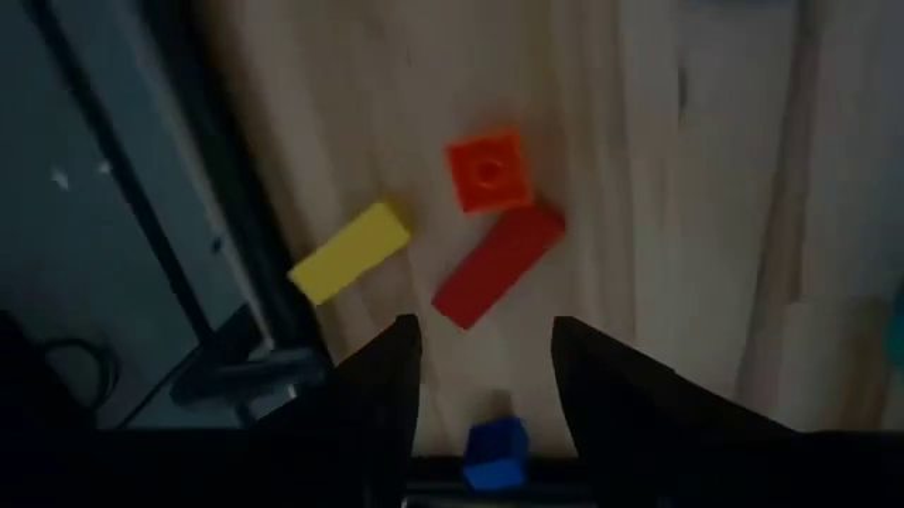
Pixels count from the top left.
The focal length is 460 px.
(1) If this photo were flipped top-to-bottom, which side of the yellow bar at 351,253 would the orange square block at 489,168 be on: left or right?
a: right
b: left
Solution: a: right
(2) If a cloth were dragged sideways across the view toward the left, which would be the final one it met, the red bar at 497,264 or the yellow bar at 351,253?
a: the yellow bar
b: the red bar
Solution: a: the yellow bar
